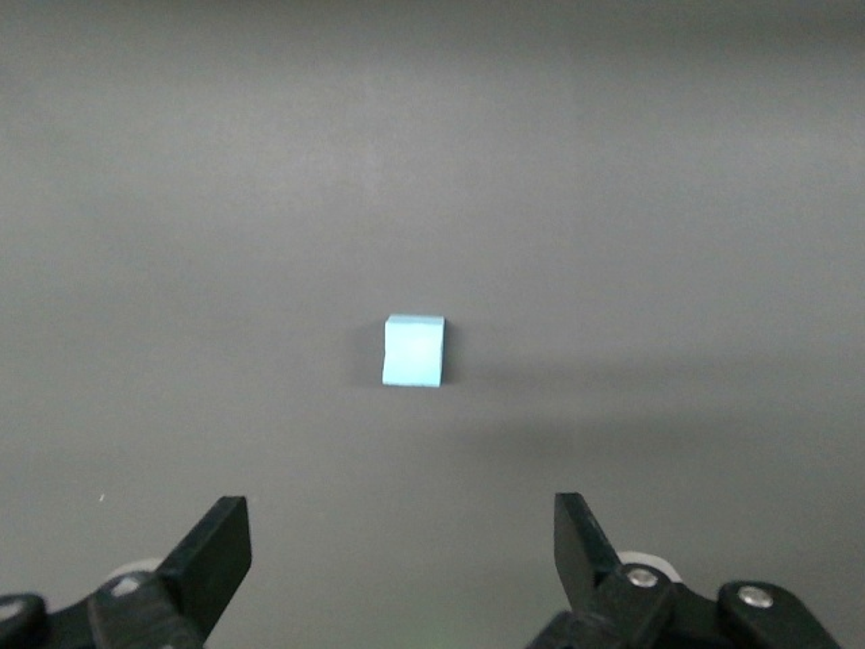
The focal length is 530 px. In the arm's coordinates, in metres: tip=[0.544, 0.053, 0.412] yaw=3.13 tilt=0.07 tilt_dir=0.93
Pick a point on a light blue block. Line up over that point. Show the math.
Light blue block: at (412, 337)
Going straight down, the gripper lands at: (441, 341)
Offset right in the picture: about -0.028 m
Offset up in the picture: about 0.005 m
Picture right, in the arm's axes = (cos(yaw), sin(yaw)) = (cos(3.13), sin(3.13)) = (-1.000, 0.012)
Picture up, in the arm's axes = (-sin(yaw), cos(yaw)) = (-0.012, -1.000)
Move = offset right * picture right + offset up * picture up = -0.028 * (-1.000, 0.012) + 0.005 * (-0.012, -1.000) = (0.028, -0.005) m
New position = tip + move = (0.544, 0.053) + (0.028, -0.005) = (0.572, 0.048) m
Length of the move = sqrt(0.028^2 + (-0.005)^2) = 0.028 m
Already lined up (within 0.02 m)? 0.028 >= 0.02, so no
